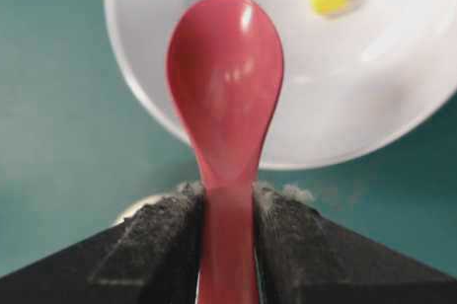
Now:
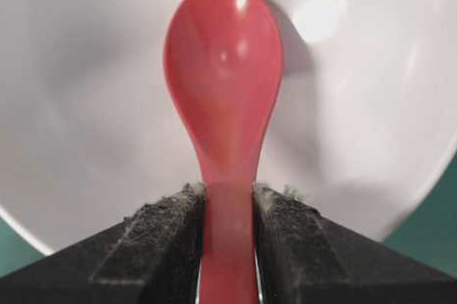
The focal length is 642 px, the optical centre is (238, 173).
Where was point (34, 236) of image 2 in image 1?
[172, 125]
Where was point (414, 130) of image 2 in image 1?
[455, 46]
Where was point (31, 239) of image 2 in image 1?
[169, 127]
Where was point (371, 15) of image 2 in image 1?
out of view
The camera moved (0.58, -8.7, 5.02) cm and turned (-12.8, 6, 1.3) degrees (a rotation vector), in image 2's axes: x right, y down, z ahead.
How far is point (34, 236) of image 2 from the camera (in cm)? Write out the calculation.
Same point in image 1: (172, 125)
Lens distortion: small
Without the rotation = (172, 125) rotated by (12.8, -6, -1.3) degrees = (96, -24)
Parallax in y = -24 - 236 = -260 px
Pixels from centre = -24 - 173 = -197 px
Depth = (focal length × move down - pixels from centre × move ahead) / parallax = (642 × (-8.7) - (-197) × 5.02) / (-260) = (-5585.4 - (-988.94)) / (-260) = -4596.46 / (-260) = 17.7 cm
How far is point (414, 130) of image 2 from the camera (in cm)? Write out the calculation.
Same point in image 1: (455, 46)
Lens distortion: small
Without the rotation = (455, 46) rotated by (12.8, -6, -1.3) degrees = (390, -111)
Parallax in y = -111 - 130 = -241 px
Pixels from centre = -111 - 173 = -284 px
Depth = (focal length × move down - pixels from centre × move ahead) / parallax = (642 × (-8.7) - (-284) × 5.02) / (-241) = (-5585.4 - (-1425.68)) / (-241) = -4159.72 / (-241) = 17.3 cm
